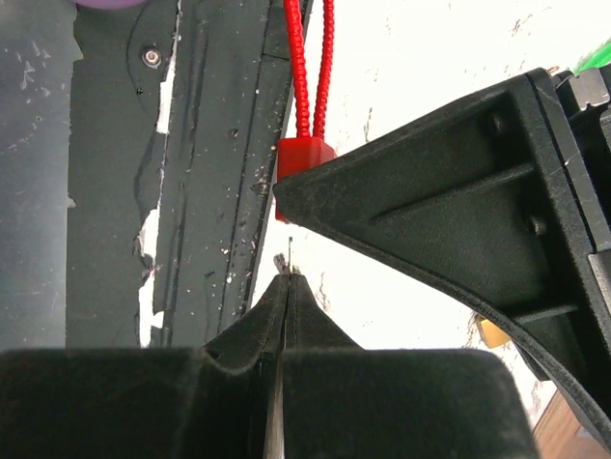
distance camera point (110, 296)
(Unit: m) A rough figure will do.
0.30 m
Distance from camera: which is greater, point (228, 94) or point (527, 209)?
Point (228, 94)
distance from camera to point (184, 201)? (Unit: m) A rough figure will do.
0.30 m
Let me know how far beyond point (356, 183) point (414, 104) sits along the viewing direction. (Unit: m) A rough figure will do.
0.20 m
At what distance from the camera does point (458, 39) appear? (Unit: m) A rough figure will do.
0.32 m
